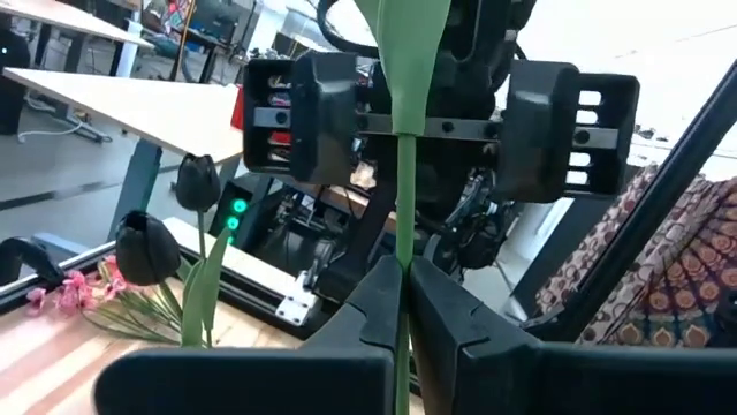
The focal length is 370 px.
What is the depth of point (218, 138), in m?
1.65
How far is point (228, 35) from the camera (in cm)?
464.5
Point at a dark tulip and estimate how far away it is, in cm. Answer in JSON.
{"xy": [146, 247], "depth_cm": 21.5}
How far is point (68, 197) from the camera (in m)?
2.33
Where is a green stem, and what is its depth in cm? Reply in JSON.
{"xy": [408, 145], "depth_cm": 10.5}
